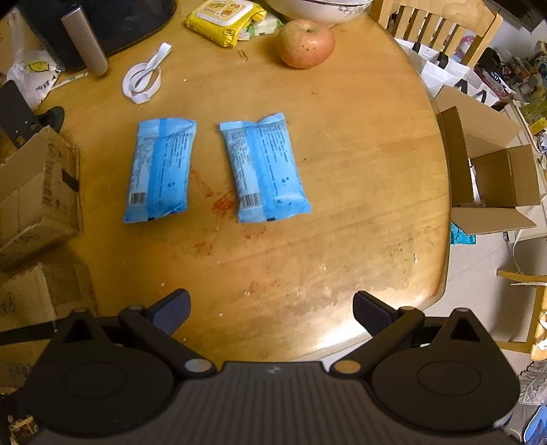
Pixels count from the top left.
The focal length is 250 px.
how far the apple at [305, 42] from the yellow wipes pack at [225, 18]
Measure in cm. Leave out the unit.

13.8

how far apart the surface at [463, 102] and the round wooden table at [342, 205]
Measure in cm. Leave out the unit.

35.0

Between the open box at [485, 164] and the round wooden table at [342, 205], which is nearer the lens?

round wooden table

